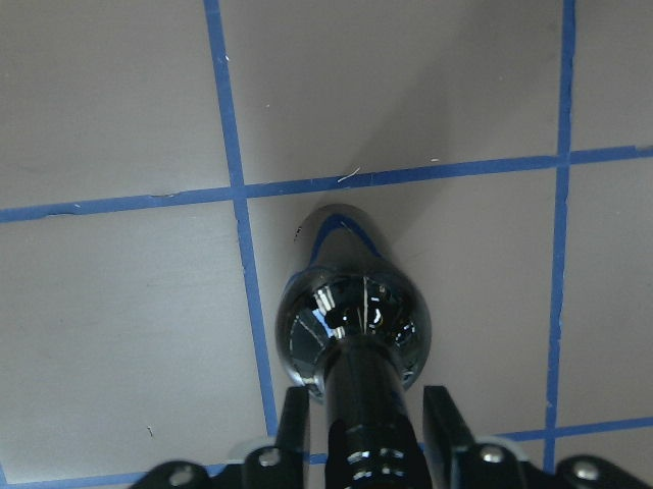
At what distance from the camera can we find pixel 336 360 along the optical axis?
179 mm

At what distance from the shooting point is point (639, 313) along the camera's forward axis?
0.39m

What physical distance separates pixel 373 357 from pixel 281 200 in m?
0.20

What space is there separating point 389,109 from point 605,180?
0.569 ft

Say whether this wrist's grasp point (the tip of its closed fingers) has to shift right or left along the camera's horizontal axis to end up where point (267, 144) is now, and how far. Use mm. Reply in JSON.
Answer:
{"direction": "left", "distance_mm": 57}

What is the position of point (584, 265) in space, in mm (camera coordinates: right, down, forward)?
(200, 17, 373)

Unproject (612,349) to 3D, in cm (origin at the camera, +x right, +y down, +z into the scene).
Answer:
(23.6, 8.9, 39.5)

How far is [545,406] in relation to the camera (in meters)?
0.41

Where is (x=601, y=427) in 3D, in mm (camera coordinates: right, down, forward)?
(239, 163, 415)

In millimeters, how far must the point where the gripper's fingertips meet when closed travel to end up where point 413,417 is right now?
267

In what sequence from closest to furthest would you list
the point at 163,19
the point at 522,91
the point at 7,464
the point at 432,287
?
the point at 163,19 < the point at 522,91 < the point at 432,287 < the point at 7,464

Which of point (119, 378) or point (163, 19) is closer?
point (163, 19)

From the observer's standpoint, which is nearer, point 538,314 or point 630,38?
point 630,38

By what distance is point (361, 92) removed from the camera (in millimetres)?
331

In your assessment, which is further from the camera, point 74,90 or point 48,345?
point 48,345

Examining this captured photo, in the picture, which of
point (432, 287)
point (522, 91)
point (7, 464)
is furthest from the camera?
point (7, 464)

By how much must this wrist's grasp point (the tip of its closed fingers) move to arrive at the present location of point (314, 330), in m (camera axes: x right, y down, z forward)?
(-0.019, -0.022, 0.036)

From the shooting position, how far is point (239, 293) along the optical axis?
0.37 metres

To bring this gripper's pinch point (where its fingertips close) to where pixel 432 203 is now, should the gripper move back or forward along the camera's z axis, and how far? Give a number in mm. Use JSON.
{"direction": "forward", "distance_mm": 194}

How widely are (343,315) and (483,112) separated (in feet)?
0.71

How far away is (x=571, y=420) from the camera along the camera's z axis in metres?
0.41

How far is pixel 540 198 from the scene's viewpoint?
0.36 metres

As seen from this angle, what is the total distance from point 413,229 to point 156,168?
194 mm

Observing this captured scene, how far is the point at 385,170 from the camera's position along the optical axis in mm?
346

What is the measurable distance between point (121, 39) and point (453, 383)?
1.188 ft

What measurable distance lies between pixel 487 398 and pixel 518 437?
2.01 inches

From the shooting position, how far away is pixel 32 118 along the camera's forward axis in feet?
1.07
